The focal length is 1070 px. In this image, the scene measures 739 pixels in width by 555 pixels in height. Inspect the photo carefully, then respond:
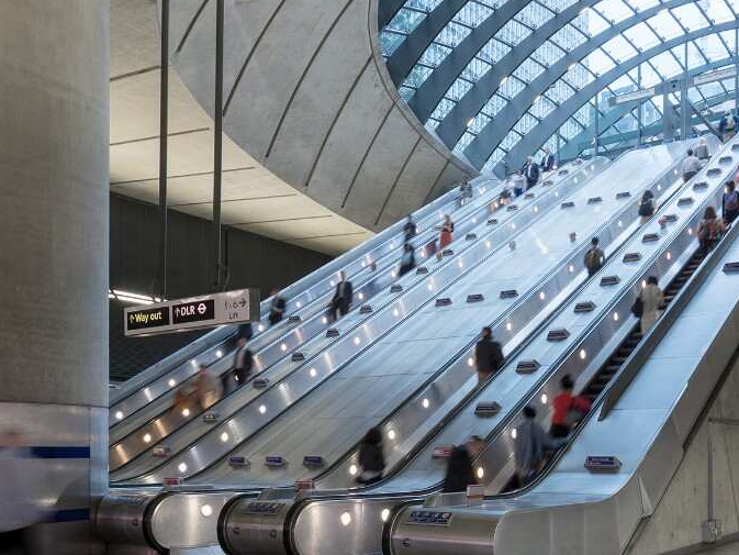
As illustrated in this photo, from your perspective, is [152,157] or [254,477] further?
[152,157]

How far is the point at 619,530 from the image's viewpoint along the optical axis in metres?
10.6

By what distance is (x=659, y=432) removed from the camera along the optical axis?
1187 centimetres

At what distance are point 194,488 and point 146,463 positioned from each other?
406 centimetres

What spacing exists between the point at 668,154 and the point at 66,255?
25005 mm

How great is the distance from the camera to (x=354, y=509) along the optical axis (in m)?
10.3

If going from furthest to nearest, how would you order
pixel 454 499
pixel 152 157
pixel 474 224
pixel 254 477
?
pixel 474 224 > pixel 152 157 > pixel 254 477 > pixel 454 499

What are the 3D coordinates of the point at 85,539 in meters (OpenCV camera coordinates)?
(-2.96, 2.72, 11.28)

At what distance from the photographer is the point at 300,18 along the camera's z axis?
82.8ft

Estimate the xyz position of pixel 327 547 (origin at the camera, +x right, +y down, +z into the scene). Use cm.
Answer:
(-39, 251, 1003)

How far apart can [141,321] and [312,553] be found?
373 centimetres

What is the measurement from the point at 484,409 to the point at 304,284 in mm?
11489

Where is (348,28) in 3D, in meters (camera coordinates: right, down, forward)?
(-0.52, -6.28, 26.95)

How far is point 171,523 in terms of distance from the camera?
1109cm

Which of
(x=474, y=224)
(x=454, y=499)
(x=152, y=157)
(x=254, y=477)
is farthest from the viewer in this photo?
(x=474, y=224)

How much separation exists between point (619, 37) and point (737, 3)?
19.7 feet

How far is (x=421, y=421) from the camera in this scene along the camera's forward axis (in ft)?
49.1

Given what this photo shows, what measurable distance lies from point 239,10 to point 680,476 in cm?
1498

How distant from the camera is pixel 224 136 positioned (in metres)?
22.7

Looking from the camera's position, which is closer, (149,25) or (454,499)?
(454,499)

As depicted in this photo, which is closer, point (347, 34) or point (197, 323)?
point (197, 323)

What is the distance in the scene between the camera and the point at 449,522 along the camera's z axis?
906 cm

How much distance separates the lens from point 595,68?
167ft
